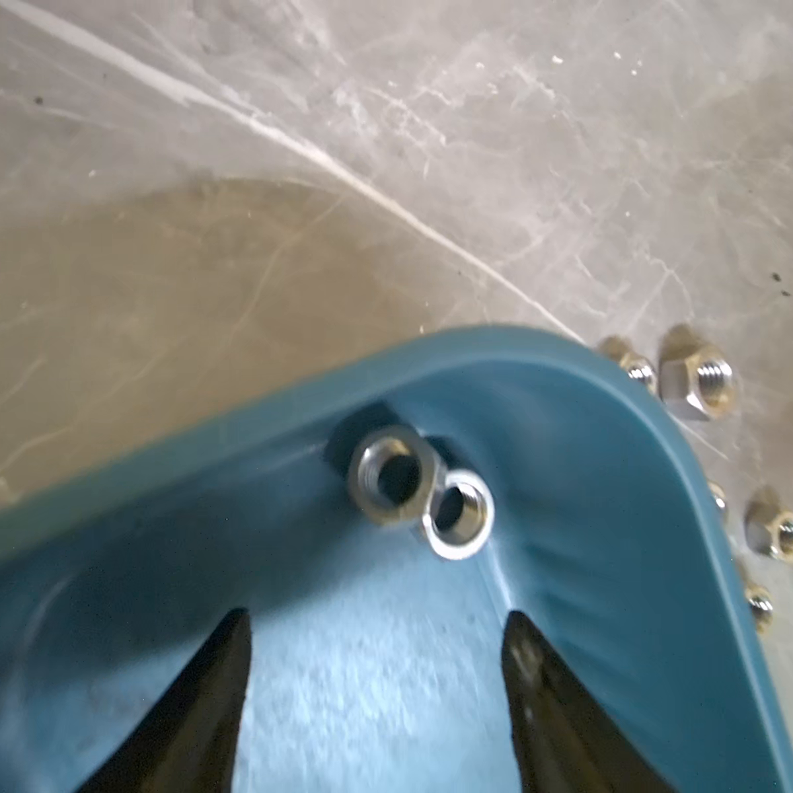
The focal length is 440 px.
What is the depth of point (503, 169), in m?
0.15
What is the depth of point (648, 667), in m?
0.11
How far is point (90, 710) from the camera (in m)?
0.11
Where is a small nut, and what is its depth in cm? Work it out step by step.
Position in the image: (773, 527)
Opposite edges: (767, 554), (783, 507)
Size in the image = sqrt((783 - 767)**2 + (554 - 507)**2) = 50 px
True size ~ 1.8 cm
Depth = focal length * true size / size in the image = 440 * 1.8 / 50 = 15.8 cm
